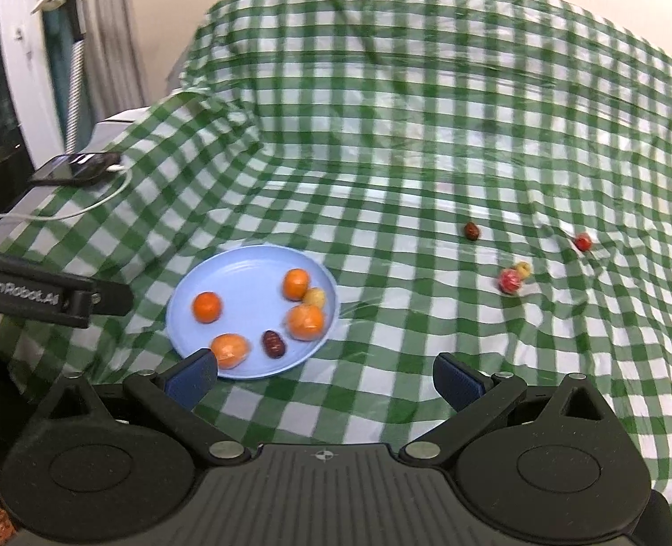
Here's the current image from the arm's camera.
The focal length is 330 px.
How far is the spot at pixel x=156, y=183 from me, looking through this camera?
approx. 0.436 m
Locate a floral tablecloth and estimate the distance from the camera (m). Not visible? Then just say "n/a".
n/a
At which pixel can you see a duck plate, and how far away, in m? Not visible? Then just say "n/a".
n/a
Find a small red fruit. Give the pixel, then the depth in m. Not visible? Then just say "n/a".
x=583, y=242, 0.456 m
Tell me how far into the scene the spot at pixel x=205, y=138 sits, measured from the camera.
approx. 0.532 m
